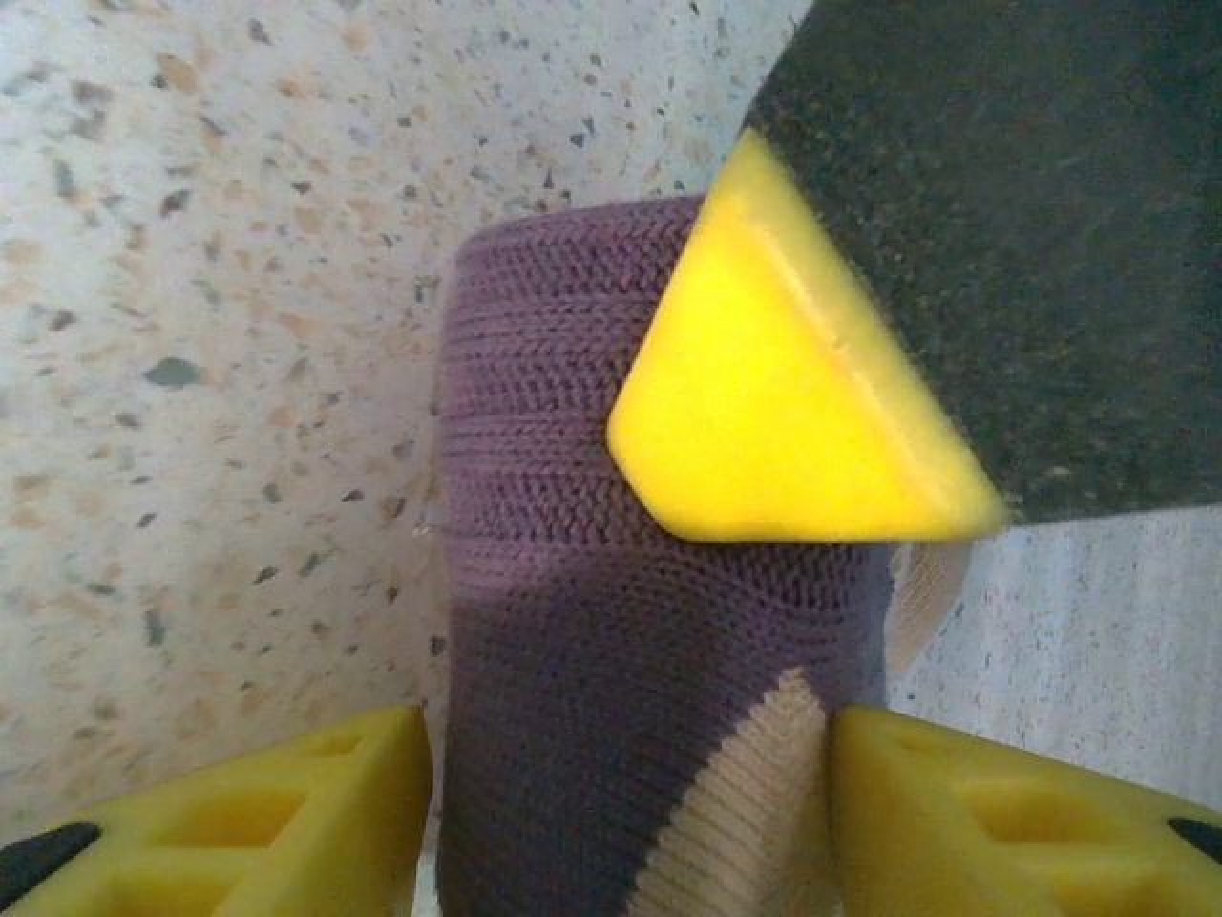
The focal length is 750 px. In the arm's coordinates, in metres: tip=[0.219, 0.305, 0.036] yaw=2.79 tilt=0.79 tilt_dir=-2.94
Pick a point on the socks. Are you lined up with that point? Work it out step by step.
Socks: at (573, 535)
Spot straight below the gripper: (624, 744)
Offset right in the image: about -0.010 m
Offset up in the image: about 0.028 m
Image right, in the arm's axes = (cos(yaw), sin(yaw)) = (cos(2.79), sin(2.79)) = (-0.939, 0.344)
Image up, in the arm's axes = (-sin(yaw), cos(yaw)) = (-0.344, -0.939)
Move = offset right * image right + offset up * image up = -0.010 * (-0.939, 0.344) + 0.028 * (-0.344, -0.939) = (0.000, -0.030) m
New position = tip + move = (0.219, 0.305) + (0.000, -0.030) = (0.219, 0.275) m
Distance to move = sqrt(0.000^2 + (-0.030)^2) = 0.030 m
Lined up (within 0.02 m)? 0.030 >= 0.02, so no
